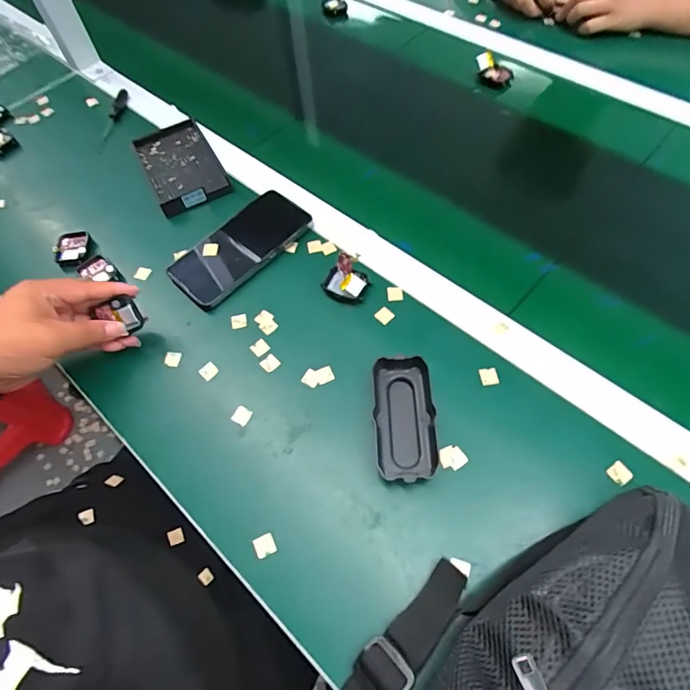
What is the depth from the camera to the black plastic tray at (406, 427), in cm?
40.0
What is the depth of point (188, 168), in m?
0.57
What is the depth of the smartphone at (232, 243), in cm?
51.7
